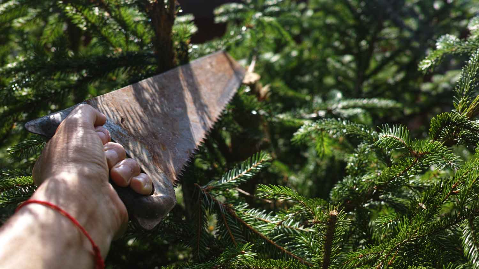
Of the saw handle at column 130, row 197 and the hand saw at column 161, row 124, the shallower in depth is the saw handle.
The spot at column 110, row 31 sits 74.6 cm from the camera.
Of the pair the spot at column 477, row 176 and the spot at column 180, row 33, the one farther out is the spot at column 180, row 33.
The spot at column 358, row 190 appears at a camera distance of 56.9 cm.
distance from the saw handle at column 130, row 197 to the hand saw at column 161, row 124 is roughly 14.9 cm
